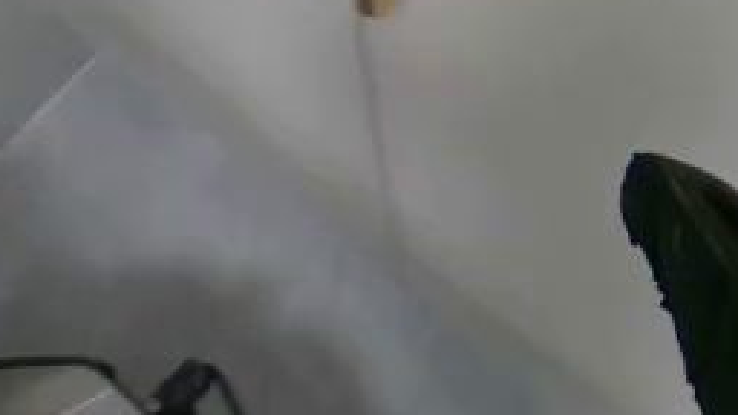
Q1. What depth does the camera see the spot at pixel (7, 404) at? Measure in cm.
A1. 70.0

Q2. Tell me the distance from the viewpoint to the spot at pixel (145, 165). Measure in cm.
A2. 90.8

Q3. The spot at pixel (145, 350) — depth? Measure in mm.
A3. 858

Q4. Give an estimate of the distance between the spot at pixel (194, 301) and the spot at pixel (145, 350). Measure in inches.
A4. 2.5

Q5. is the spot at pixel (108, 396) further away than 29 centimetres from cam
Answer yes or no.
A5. yes

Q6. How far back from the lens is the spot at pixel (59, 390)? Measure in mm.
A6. 696

